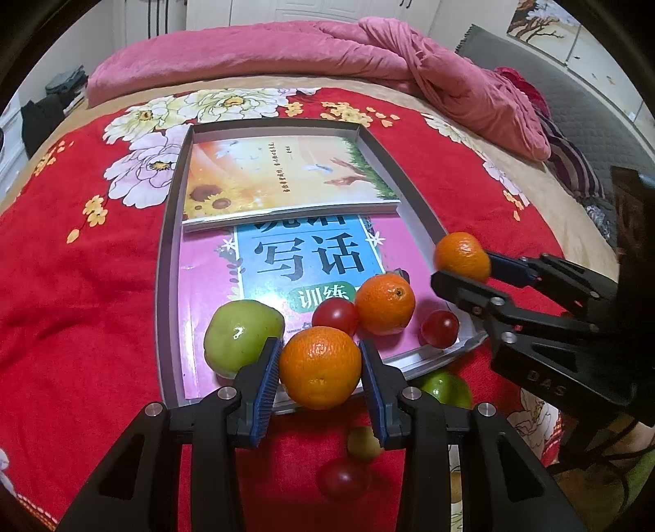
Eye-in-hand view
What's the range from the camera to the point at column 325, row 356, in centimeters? Its depth is about 10.1 centimeters.
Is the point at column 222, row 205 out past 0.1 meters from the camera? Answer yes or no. Yes.
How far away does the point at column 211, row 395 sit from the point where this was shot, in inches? Maybe 2.9 inches.
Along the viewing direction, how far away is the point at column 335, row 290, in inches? I'd estimate 7.4 inches.
